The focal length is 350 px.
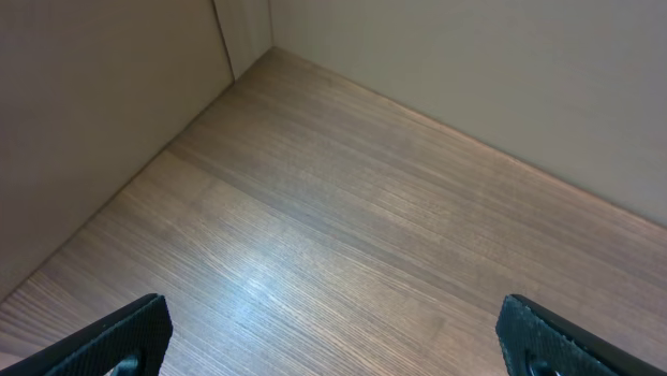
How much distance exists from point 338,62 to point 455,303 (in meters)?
0.431

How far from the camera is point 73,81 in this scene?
14.91 inches

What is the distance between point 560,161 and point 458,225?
18.5cm

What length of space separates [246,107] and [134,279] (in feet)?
1.015

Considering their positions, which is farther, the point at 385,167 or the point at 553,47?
the point at 385,167

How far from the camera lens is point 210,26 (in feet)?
1.684

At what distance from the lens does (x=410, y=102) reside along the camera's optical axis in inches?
23.16

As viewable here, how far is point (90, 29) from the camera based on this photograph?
37.0 centimetres

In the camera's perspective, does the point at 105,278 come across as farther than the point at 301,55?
No

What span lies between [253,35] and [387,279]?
466mm

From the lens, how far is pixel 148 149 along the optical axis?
0.519 meters

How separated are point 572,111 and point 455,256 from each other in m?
0.240

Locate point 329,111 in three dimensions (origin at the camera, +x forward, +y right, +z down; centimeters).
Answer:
(58.8, -0.6, -12.9)

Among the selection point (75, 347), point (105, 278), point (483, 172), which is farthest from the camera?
point (483, 172)

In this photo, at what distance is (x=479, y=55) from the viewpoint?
17.95 inches

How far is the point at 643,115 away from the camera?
396mm

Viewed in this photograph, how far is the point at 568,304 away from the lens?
0.434 m

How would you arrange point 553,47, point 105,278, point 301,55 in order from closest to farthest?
point 553,47 → point 105,278 → point 301,55

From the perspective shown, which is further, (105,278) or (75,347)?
(105,278)

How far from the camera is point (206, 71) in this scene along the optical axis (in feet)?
1.798

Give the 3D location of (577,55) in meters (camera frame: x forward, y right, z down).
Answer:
(0.389, 0.278, -0.151)

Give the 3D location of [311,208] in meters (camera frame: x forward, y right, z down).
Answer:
(0.497, -0.031, 0.030)

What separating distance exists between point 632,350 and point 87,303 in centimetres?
66.2
